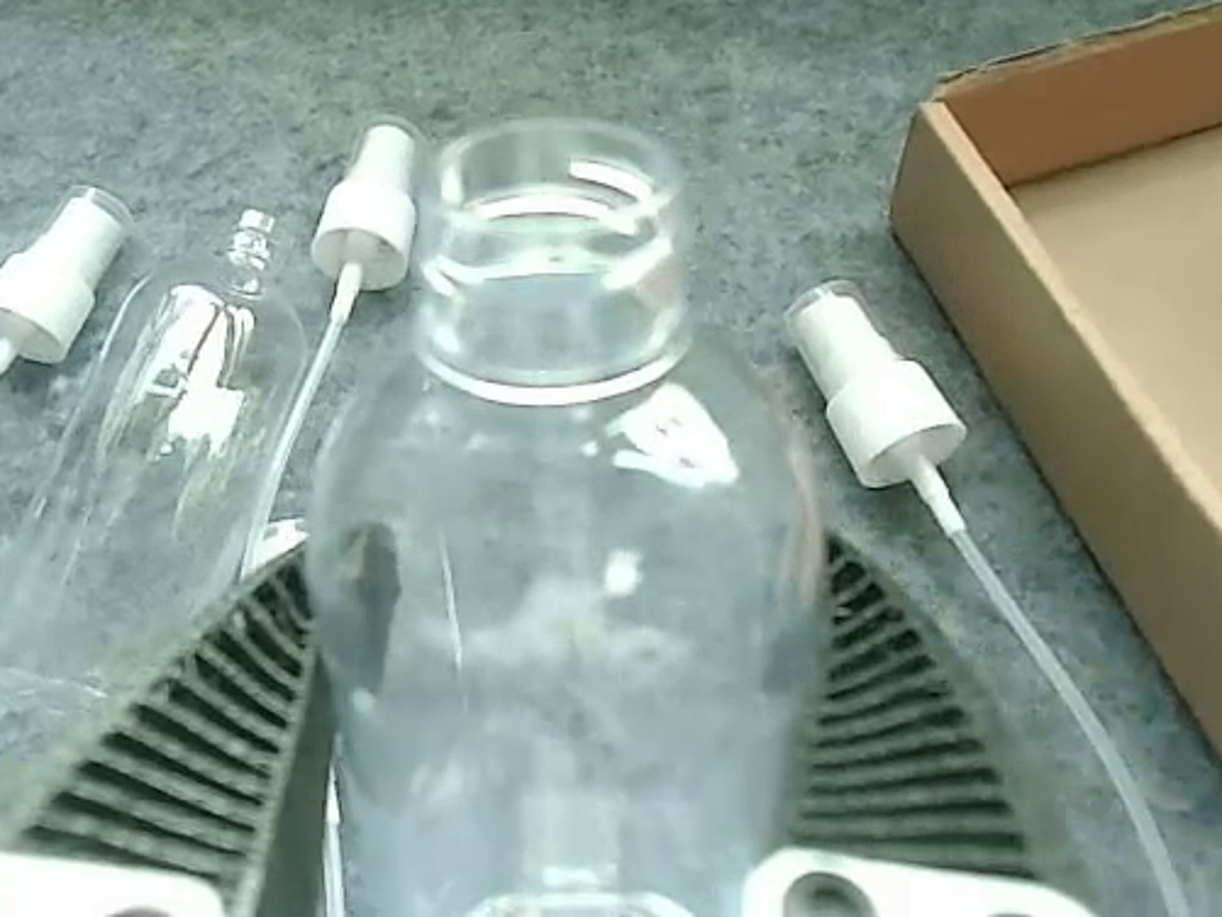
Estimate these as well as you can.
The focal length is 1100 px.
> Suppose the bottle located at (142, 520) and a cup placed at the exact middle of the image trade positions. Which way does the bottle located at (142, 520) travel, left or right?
right
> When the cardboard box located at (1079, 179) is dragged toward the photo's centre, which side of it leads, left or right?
left
